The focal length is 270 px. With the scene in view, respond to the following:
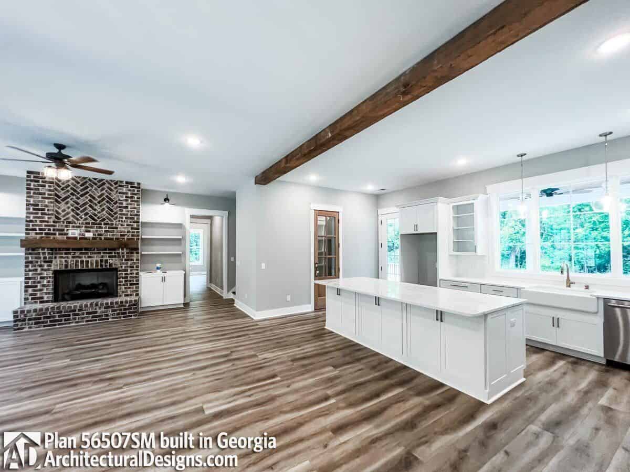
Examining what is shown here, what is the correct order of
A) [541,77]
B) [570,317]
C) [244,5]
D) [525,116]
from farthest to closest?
[570,317] → [525,116] → [541,77] → [244,5]

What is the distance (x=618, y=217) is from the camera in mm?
3646

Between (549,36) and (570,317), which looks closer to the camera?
(549,36)

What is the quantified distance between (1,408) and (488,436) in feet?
13.8

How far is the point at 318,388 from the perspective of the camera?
8.99 feet

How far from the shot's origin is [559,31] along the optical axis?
5.86 feet

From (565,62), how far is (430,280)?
185 inches

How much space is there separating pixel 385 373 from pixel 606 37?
3.40 meters

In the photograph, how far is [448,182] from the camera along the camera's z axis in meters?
5.61

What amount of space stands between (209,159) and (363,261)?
4401 mm

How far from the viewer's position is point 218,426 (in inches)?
85.9

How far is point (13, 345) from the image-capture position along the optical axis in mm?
4020

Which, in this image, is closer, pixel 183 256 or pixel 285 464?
pixel 285 464

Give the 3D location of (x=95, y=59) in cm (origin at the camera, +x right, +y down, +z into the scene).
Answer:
(-167, -134, 203)

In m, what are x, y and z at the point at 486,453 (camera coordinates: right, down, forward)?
(1.20, 1.53, 1.87)

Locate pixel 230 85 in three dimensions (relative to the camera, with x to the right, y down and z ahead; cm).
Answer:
(-75, -134, 238)

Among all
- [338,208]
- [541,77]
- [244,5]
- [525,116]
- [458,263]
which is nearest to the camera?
[244,5]

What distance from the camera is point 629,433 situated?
2.07 metres

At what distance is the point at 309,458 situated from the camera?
184cm

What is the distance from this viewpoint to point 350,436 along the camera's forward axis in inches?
80.7

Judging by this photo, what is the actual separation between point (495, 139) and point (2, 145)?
6.77 metres

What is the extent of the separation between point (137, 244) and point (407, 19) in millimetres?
6362

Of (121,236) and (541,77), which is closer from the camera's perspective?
(541,77)
